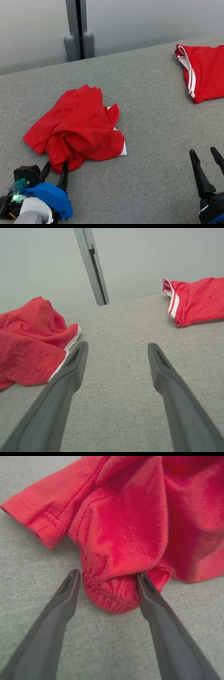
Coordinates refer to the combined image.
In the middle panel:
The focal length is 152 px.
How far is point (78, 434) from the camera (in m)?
0.174
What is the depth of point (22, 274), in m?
0.659
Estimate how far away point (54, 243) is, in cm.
59.1
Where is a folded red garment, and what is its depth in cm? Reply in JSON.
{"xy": [216, 299], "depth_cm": 30.0}
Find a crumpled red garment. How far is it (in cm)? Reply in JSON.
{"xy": [21, 352], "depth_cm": 21.8}
